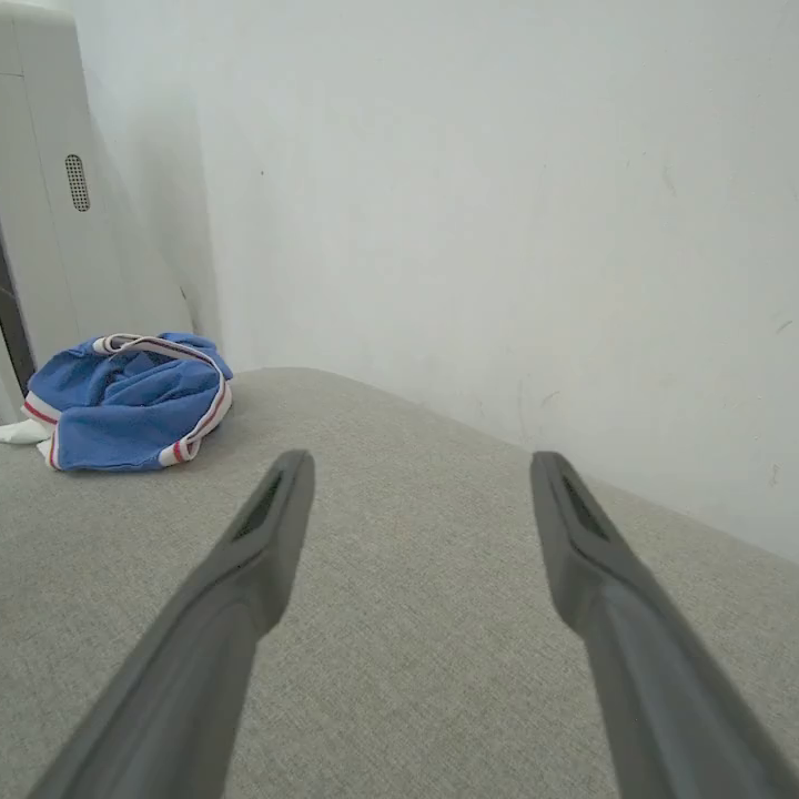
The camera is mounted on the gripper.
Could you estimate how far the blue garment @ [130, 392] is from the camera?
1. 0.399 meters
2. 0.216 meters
1. 0.399 meters
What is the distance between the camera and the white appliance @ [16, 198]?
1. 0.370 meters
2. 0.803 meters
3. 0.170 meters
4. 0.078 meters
2. 0.803 meters
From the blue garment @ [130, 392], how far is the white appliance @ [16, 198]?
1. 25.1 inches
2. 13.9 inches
1. 25.1 inches
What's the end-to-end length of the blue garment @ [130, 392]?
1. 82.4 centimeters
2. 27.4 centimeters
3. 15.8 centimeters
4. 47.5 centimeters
3. 15.8 centimeters
